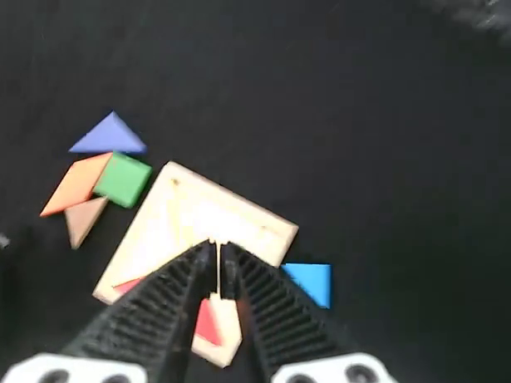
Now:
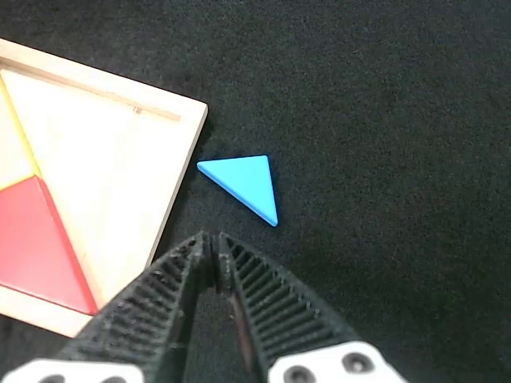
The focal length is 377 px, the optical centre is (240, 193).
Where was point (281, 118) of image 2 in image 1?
[342, 240]
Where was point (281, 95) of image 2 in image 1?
[344, 223]
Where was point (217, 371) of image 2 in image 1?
hidden
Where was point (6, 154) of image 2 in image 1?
[179, 243]
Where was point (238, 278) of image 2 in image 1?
on the gripper
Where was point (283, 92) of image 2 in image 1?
[346, 222]
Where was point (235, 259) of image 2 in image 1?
on the gripper
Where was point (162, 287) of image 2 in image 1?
on the gripper
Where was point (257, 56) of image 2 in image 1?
[333, 194]
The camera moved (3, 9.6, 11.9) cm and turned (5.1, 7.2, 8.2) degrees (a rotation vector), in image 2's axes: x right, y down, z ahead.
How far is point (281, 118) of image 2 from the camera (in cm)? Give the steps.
In image 1: (342, 240)
Lens distortion: small
Without the rotation = (342, 240) rotated by (-5.1, -7.2, -8.2) degrees = (302, 261)
Disparity in y = 261 − 118 = 143 px
Pixels from centre = 261 − 193 = 68 px
Depth = (focal length × move down − pixels from centre × move ahead) / disparity = (377 × 9.6 − 68 × 11.9) / 143 = (3619.2 − 809.2) / 143 = 2810 / 143 = 19.7 cm
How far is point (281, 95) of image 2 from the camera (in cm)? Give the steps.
In image 1: (344, 223)
Lens distortion: small
Without the rotation = (344, 223) rotated by (-5.1, -7.2, -8.2) degrees = (301, 244)
Disparity in y = 244 − 95 = 149 px
Pixels from centre = 244 − 193 = 51 px
Depth = (focal length × move down − pixels from centre × move ahead) / disparity = (377 × 9.6 − 51 × 11.9) / 149 = (3619.2 − 606.9) / 149 = 3012.3 / 149 = 20.2 cm
